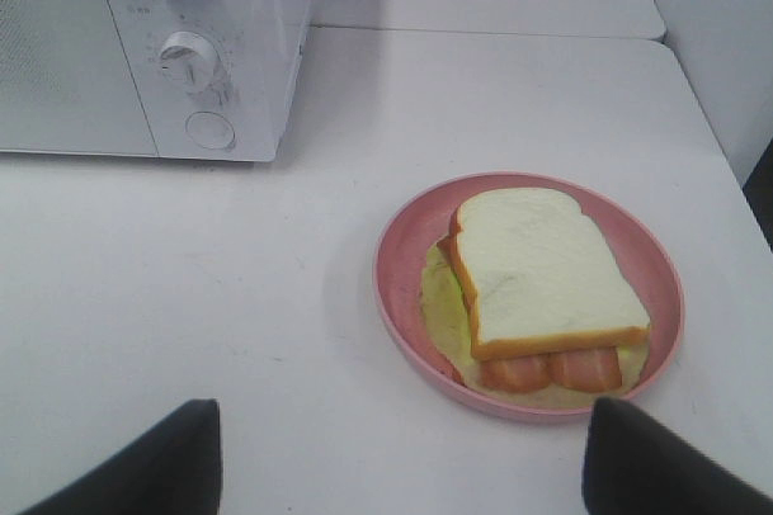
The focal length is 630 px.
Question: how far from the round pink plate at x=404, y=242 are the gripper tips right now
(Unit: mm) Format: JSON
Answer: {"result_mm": 343}

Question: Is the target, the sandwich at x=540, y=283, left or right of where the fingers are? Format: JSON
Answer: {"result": "right"}

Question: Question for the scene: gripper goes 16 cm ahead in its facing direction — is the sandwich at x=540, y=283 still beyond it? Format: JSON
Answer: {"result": true}

